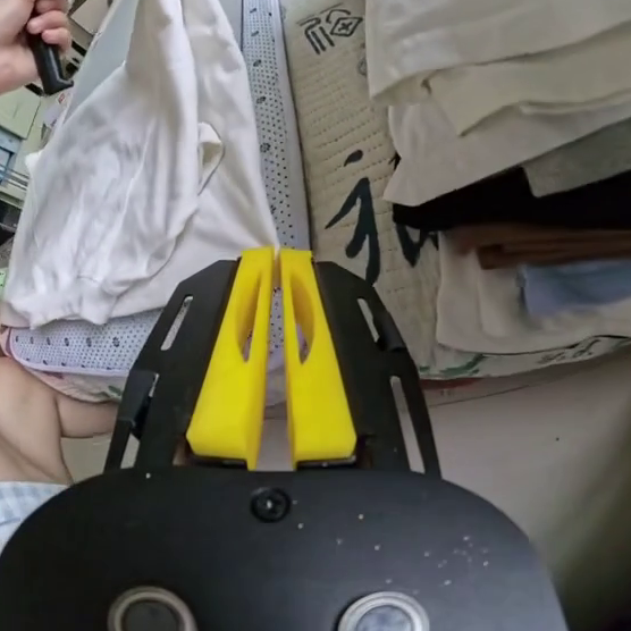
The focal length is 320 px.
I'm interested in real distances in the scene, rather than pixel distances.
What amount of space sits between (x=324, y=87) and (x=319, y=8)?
0.15 m

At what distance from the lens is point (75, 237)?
1.083 feet

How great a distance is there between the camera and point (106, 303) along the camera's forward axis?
11.82 inches

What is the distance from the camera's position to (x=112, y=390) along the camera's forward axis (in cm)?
39.8

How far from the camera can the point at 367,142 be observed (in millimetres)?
248

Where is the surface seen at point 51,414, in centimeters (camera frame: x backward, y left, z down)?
(-44.8, 46.9, 20.6)

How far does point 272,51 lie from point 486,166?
0.31m

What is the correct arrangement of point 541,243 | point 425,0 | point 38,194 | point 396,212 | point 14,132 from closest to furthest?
point 425,0
point 541,243
point 396,212
point 38,194
point 14,132

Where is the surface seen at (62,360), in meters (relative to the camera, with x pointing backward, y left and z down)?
(-0.363, 0.351, 0.079)

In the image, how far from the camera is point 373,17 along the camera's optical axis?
0.426 feet

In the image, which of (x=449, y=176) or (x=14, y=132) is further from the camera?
(x=14, y=132)

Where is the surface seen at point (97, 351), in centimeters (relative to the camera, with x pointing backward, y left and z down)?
(-33.3, 26.3, 5.3)

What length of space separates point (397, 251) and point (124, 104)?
0.41 m

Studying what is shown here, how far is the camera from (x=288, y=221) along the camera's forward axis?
254 millimetres

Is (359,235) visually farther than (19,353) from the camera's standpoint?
No

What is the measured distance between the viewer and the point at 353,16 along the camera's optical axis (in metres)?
0.27

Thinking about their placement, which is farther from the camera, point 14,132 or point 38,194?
point 14,132

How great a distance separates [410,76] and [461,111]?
0.03 meters

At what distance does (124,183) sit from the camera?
0.983 ft

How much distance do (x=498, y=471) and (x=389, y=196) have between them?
2.376ft

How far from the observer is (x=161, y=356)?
0.08m

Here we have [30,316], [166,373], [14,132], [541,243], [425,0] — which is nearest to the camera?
[166,373]

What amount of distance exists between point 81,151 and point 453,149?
50.2 centimetres
